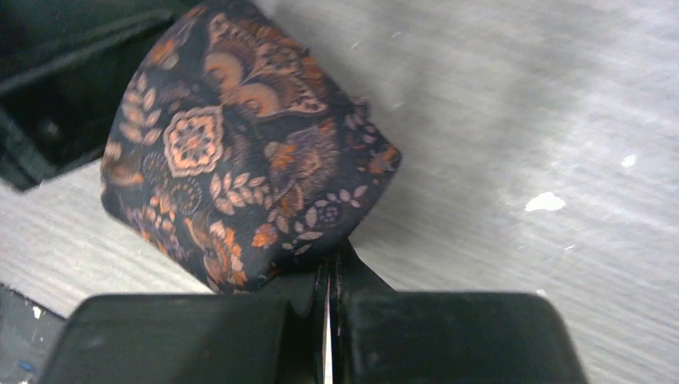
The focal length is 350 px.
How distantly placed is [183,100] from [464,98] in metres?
0.089

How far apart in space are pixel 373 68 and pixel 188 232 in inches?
3.27

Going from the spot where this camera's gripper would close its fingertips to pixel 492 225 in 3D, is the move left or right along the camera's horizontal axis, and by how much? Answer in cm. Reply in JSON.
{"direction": "right", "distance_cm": 6.2}

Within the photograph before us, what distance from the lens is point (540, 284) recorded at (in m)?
0.132

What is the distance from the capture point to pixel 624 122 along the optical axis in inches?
4.26

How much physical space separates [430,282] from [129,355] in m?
0.130

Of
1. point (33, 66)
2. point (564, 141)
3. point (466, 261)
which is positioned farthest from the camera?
point (466, 261)

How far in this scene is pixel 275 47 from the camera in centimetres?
9.2

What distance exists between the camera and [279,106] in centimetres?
8.8

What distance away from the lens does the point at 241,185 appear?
8.6cm

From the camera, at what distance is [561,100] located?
11.1 centimetres

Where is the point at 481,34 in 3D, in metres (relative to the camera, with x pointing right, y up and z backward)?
(0.047, 0.052, -0.111)

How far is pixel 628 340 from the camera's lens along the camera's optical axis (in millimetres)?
130

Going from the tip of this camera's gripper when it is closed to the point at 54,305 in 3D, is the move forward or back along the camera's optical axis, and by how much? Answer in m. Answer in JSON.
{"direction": "forward", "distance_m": 0.077}

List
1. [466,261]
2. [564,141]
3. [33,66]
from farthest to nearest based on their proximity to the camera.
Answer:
[466,261] → [564,141] → [33,66]

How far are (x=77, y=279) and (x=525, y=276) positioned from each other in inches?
9.69

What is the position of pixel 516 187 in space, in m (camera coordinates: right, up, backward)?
(0.065, 0.003, -0.123)

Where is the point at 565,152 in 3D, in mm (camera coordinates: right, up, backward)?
(78, 15, -115)

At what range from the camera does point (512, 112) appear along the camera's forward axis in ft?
0.381

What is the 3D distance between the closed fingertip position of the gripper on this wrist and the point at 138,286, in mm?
124

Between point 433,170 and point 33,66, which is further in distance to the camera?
point 433,170

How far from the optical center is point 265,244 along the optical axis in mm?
86

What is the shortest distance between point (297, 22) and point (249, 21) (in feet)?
0.123

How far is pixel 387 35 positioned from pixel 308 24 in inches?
1.14

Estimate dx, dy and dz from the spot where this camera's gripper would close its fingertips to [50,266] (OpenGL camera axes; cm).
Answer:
(-17.6, -2.6, -6.5)

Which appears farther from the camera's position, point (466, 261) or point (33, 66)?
point (466, 261)

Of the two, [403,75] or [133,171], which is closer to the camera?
[133,171]
